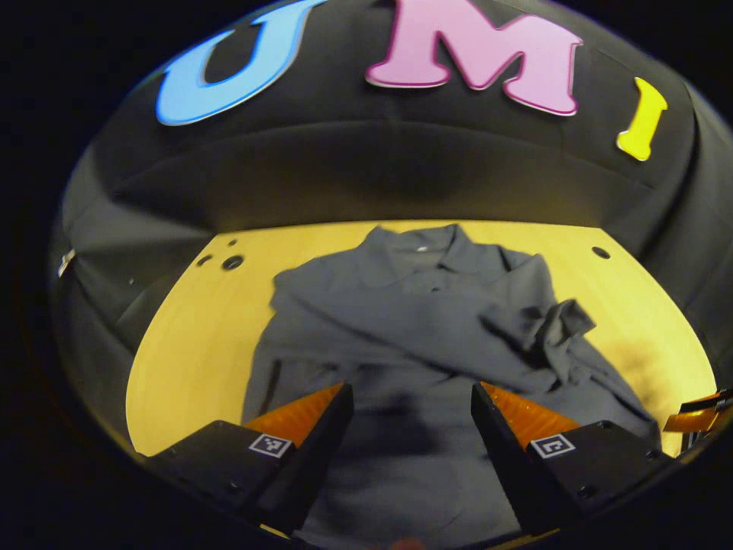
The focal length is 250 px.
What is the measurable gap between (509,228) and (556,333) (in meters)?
0.341

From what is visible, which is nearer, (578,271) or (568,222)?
(578,271)

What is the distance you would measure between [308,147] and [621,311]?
0.614 meters

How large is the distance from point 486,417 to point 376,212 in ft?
1.507

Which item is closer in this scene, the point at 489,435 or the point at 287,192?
the point at 489,435

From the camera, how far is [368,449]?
0.167 meters

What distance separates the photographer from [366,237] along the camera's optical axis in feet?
1.461

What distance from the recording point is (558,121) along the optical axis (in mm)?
228

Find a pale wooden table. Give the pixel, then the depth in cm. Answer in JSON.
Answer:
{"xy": [208, 336], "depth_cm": 31.5}

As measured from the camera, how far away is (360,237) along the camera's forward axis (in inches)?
18.73

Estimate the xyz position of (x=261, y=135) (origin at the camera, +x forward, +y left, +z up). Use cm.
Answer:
(31.9, 18.8, 25.8)

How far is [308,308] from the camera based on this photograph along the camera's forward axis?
0.336 m

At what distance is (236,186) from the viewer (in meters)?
0.413

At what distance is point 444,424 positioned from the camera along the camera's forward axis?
0.179 meters

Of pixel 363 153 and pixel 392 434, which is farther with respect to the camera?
pixel 363 153

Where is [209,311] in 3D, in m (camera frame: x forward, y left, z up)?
(0.365, 0.282, -0.068)

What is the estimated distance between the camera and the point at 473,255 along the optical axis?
379mm

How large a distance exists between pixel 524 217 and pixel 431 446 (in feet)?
1.720
